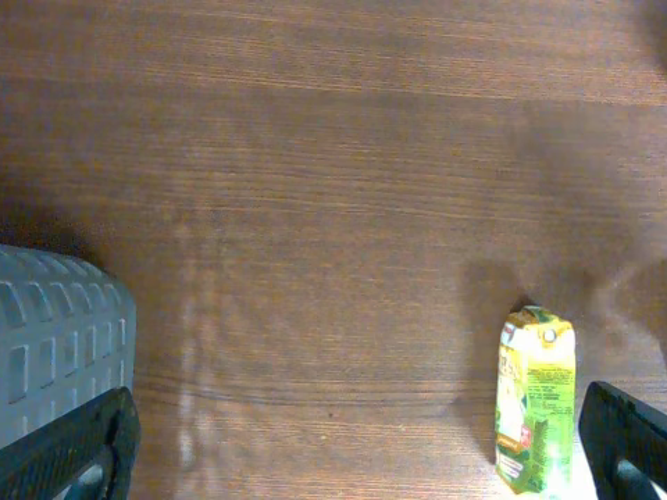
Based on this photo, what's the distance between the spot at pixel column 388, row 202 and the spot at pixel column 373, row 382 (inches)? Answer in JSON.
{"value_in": 6.0}
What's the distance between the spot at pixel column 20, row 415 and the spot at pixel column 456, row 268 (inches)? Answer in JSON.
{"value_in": 11.9}
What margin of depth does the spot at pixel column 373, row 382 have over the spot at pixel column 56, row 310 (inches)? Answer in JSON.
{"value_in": 4.6}
